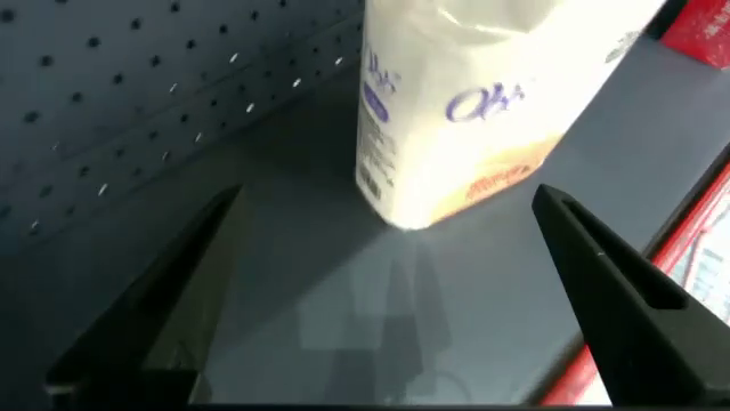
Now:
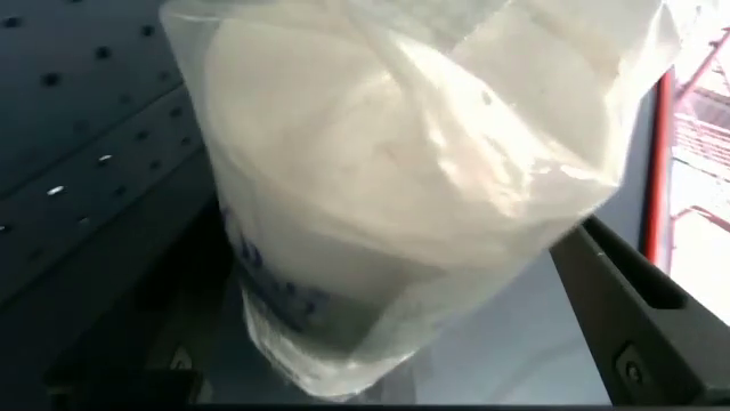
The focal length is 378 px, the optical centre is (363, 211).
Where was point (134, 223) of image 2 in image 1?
[304, 106]
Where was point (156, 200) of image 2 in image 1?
[319, 95]
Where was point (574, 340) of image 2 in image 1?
hidden
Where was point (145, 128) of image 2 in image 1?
[324, 44]
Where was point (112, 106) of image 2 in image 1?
[310, 25]
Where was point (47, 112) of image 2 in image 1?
[280, 21]
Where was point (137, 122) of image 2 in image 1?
[320, 39]
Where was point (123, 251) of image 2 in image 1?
[296, 120]
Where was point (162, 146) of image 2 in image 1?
[330, 59]
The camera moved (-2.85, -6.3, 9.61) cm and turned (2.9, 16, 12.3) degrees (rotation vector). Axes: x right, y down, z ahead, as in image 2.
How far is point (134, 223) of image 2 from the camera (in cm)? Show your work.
Match in image 1: (304, 106)
Lens distortion: small
With the camera's turn undone = (304, 106) rotated by (-2.9, -16, -12.3) degrees = (168, 145)
Disparity in y = 145 - 223 = -78 px
Pixels from centre = 145 - 211 = -66 px
Depth = (focal length × move down - pixels from centre × move ahead) / disparity = (378 × (-6.3) - (-66) × 9.61) / (-78) = (-2381.4 - (-634.26)) / (-78) = -1747.14 / (-78) = 22.4 cm
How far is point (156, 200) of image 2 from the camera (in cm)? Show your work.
Match in image 1: (319, 95)
Lens distortion: small
With the camera's turn undone = (319, 95) rotated by (-2.9, -16, -12.3) degrees = (183, 131)
Disparity in y = 131 - 200 = -69 px
Pixels from centre = 131 - 211 = -80 px
Depth = (focal length × move down - pixels from centre × move ahead) / disparity = (378 × (-6.3) - (-80) × 9.61) / (-69) = (-2381.4 - (-768.8)) / (-69) = -1612.6 / (-69) = 23.4 cm
